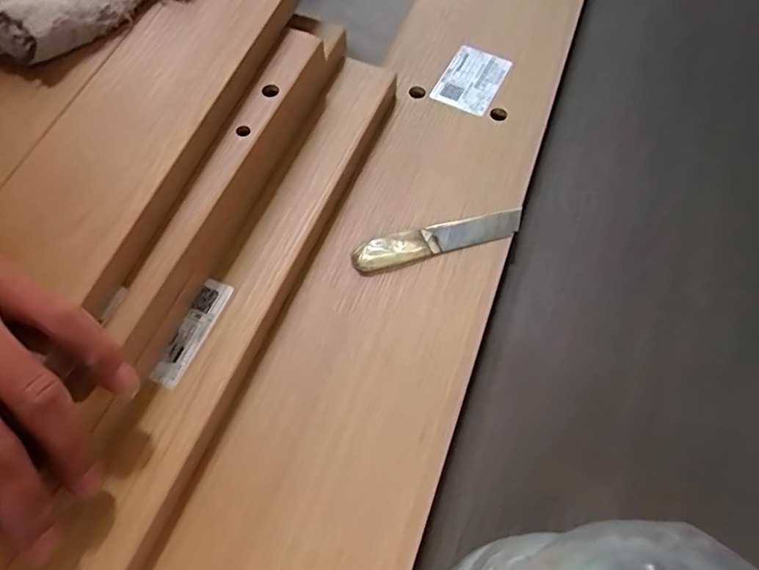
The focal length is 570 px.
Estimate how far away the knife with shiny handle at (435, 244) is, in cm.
33.4
